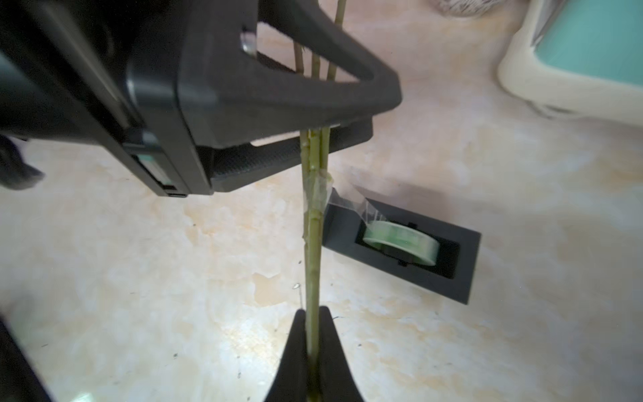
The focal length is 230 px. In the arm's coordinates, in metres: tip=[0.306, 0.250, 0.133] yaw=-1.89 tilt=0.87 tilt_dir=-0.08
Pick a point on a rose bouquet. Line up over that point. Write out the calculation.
Rose bouquet: at (312, 250)
Spot straight below the gripper: (349, 303)
Error right in the image: about 0.007 m (measured in the arm's xy plane; from this camera angle, the point appears left of the landing spot)
Error up in the image: about 0.024 m
Image right, in the arm's axes = (cos(yaw), sin(yaw)) = (cos(-1.89), sin(-1.89)) = (-0.314, -0.949)
Image up, in the arm's axes = (-sin(yaw), cos(yaw)) = (0.949, -0.314)
Move = error right * image right + error up * image up = 0.007 * (-0.314, -0.949) + 0.024 * (0.949, -0.314) = (0.021, -0.014) m
Target = tip + move = (0.306, 0.250) + (0.021, -0.014) = (0.327, 0.236) m
Distance to move = sqrt(0.021^2 + (-0.014)^2) = 0.025 m
Already lined up (within 0.02 m)? 0.025 >= 0.02, so no
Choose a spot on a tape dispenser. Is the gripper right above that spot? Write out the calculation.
Tape dispenser: at (464, 264)
Spot straight below the gripper: (349, 303)
Error right in the image: about 0.080 m
Error up in the image: about 0.026 m
Image right, in the arm's axes = (cos(yaw), sin(yaw)) = (cos(-1.89), sin(-1.89)) = (-0.314, -0.949)
Image up, in the arm's axes = (-sin(yaw), cos(yaw)) = (0.949, -0.314)
Move = error right * image right + error up * image up = 0.080 * (-0.314, -0.949) + 0.026 * (0.949, -0.314) = (0.000, -0.084) m
Target = tip + move = (0.306, 0.250) + (0.000, -0.084) = (0.306, 0.166) m
Distance to move = sqrt(0.000^2 + (-0.084)^2) = 0.084 m
Lined up (within 0.02 m)? 0.084 >= 0.02, so no
